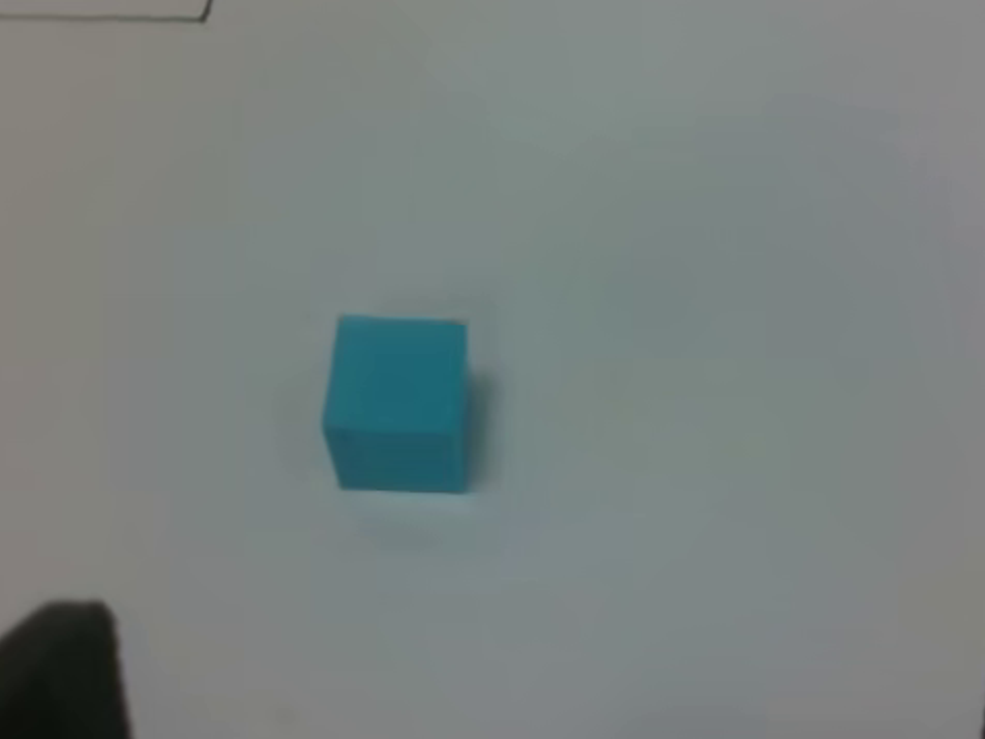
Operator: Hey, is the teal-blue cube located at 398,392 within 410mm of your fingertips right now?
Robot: yes
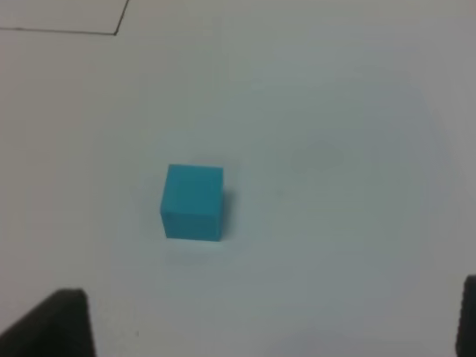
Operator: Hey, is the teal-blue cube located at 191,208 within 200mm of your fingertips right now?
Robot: no
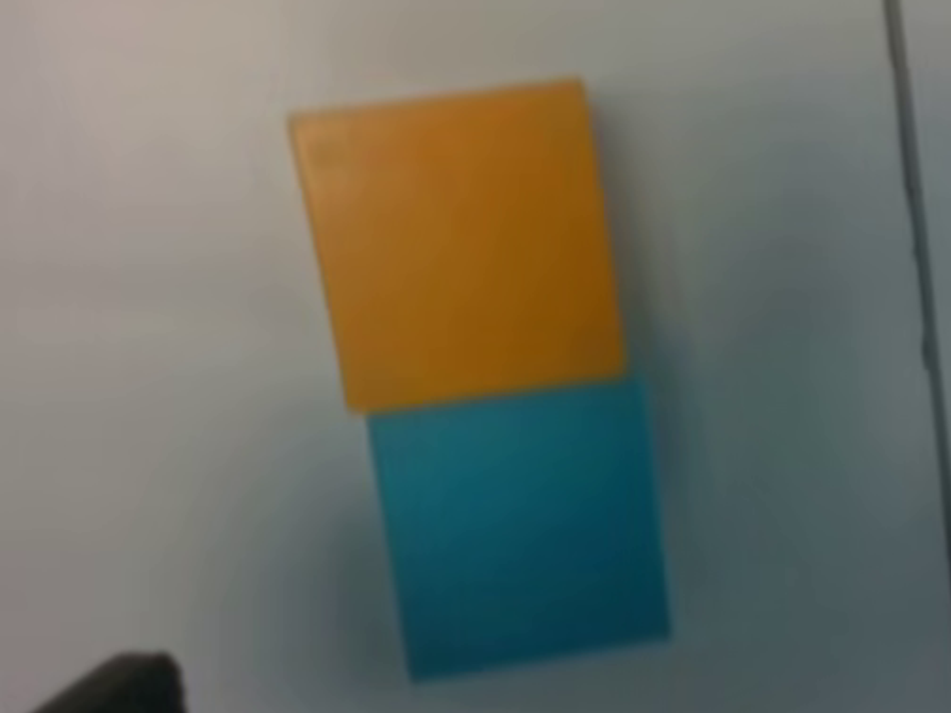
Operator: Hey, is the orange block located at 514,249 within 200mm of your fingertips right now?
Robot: yes
